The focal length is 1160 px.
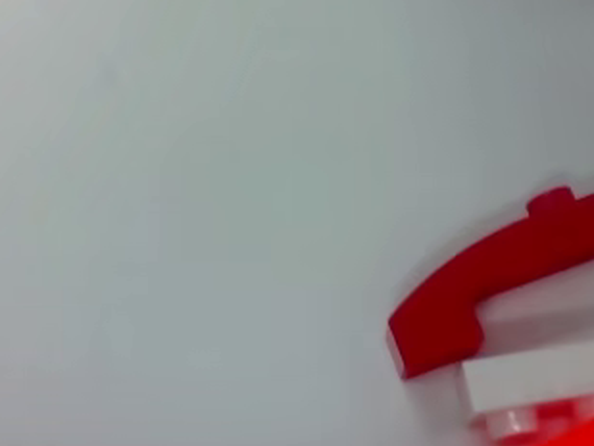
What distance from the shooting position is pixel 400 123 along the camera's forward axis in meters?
0.240

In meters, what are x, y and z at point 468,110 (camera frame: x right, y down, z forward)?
(0.035, -0.023, 0.240)

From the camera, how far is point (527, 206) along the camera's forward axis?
22.4cm

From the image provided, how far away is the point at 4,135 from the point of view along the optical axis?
24.3cm

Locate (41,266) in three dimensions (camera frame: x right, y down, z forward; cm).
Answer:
(-5.1, 0.9, 23.4)

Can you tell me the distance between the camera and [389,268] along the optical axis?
231 mm

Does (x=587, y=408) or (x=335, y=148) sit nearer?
(x=587, y=408)

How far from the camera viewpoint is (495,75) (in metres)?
0.242

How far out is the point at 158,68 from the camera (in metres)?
0.246

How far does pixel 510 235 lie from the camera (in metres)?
0.218

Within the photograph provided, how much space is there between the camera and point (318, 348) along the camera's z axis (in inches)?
8.92

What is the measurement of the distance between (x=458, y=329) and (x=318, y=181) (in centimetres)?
4.4

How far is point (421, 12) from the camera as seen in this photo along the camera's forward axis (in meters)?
0.247

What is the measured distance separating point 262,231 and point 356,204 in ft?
0.065

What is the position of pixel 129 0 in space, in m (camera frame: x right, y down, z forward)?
(-0.036, -0.048, 0.251)

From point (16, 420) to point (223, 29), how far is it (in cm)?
9.1

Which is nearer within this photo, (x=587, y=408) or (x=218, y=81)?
(x=587, y=408)

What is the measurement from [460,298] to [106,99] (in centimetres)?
8.6

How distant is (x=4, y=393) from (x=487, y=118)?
0.364 feet

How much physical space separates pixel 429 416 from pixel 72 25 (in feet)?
0.365
